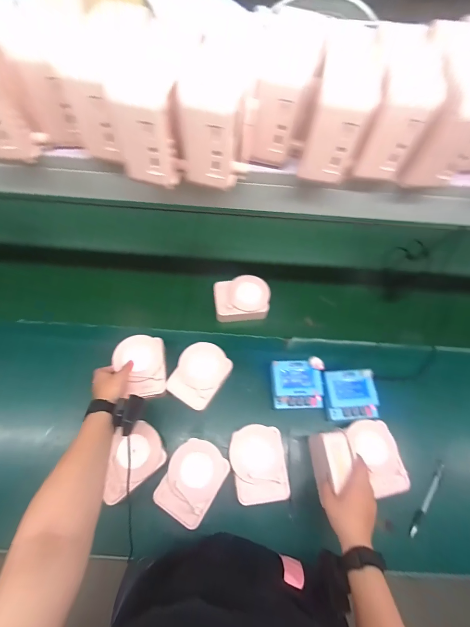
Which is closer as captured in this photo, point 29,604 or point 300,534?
point 29,604

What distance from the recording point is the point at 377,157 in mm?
298

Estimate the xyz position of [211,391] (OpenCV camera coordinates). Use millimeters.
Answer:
(-48, 162, 620)

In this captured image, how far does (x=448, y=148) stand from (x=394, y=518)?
2.082 feet

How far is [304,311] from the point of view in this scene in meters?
0.91

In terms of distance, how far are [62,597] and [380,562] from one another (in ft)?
1.32

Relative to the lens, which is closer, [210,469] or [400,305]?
[210,469]

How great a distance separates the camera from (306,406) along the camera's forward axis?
63.6 centimetres

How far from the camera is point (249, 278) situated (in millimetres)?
754

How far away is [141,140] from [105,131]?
0.05m

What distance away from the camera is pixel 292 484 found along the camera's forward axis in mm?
596

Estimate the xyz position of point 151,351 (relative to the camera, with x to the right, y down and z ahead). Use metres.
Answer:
(-0.183, 0.084, 0.656)

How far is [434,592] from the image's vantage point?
1.17 m

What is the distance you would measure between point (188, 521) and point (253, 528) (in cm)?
13.3

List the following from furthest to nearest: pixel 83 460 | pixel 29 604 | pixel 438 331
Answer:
pixel 438 331 > pixel 83 460 > pixel 29 604

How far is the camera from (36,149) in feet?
1.06

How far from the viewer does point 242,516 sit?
57.4 cm

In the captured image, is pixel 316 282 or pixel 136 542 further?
pixel 316 282

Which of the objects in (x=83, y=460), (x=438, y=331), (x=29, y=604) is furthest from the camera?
(x=438, y=331)

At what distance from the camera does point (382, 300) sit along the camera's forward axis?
0.82 metres

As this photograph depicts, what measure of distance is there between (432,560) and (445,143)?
2.371 feet

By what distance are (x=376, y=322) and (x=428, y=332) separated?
0.13 m

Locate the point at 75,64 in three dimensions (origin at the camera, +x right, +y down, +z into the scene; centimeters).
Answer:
(-14.3, -22.3, 26.8)
